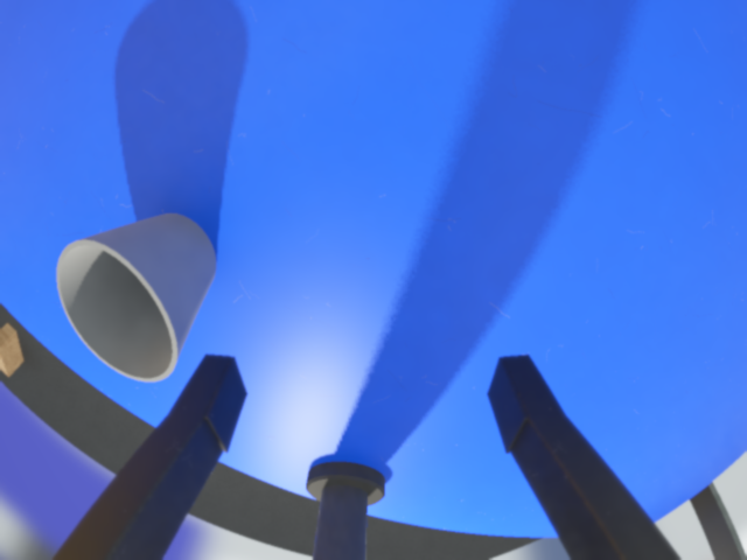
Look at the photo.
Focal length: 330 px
Is the cup beyond where the jaws end up after a 20cm advance along their pointing direction? (yes/no)

no

Which way should the end effector shift to line up with the cup, left or right? Reply in plain English.

Left for the cup.

Determine the displacement, expressed in the gripper frame, that brings the fingertips to the surface at x=116, y=11. No need to be exact. Reply in plain English.

17cm to the left, 17cm up and 12cm forward, gripper frame.

